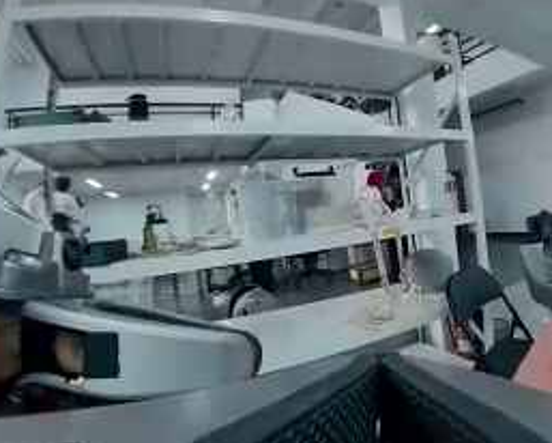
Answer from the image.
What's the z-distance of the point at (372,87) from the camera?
1836 millimetres
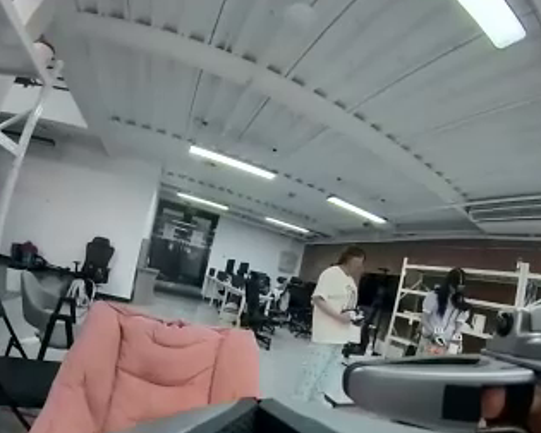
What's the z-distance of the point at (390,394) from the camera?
116 millimetres
